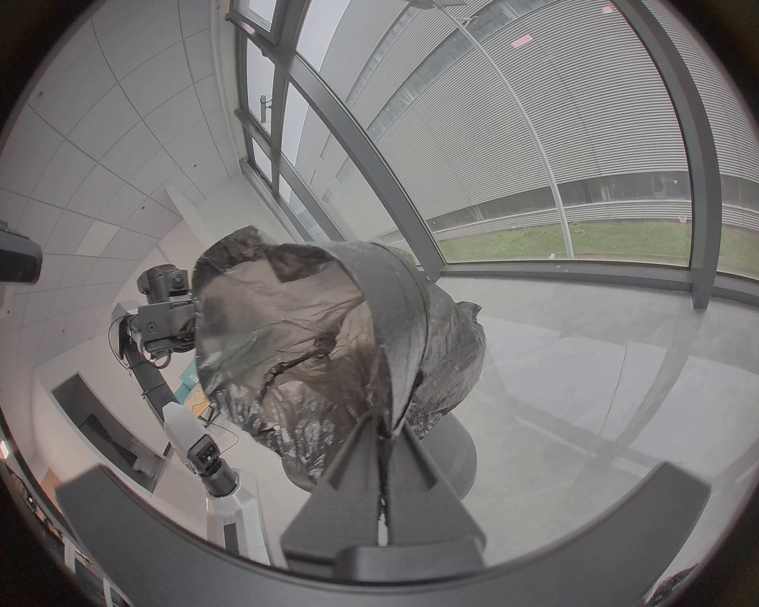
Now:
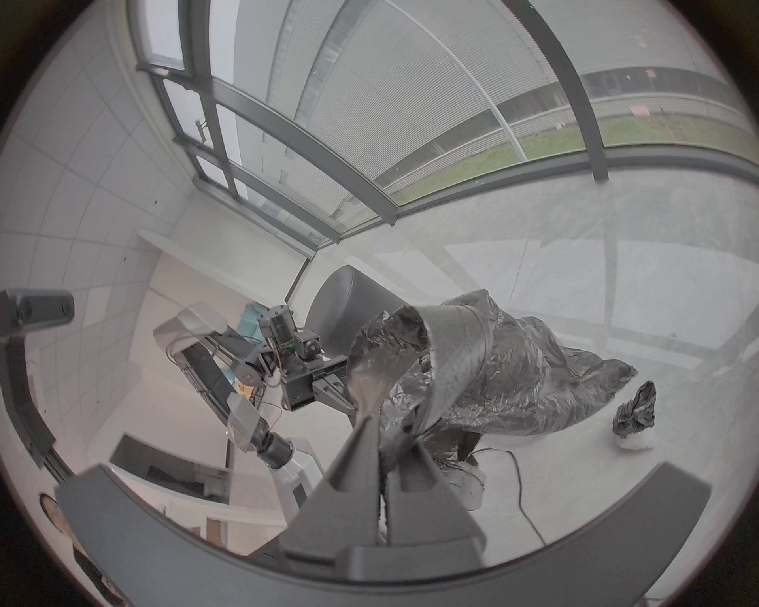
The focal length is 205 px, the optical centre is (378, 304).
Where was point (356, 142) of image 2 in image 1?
[410, 185]
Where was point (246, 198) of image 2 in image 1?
[286, 200]
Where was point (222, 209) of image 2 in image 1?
[258, 202]
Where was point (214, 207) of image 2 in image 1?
[253, 196]
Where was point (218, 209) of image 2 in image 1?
[256, 199]
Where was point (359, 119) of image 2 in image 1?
[421, 163]
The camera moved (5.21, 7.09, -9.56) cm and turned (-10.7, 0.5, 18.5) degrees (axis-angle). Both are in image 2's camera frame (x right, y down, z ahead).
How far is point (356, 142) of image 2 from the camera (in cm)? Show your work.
Same point in image 1: (410, 185)
Lens distortion: too large to triangulate
Estimated depth ~ 112.1 cm
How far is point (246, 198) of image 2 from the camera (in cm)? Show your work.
Same point in image 1: (286, 200)
Lens distortion: too large to triangulate
Estimated depth ~ 291.3 cm
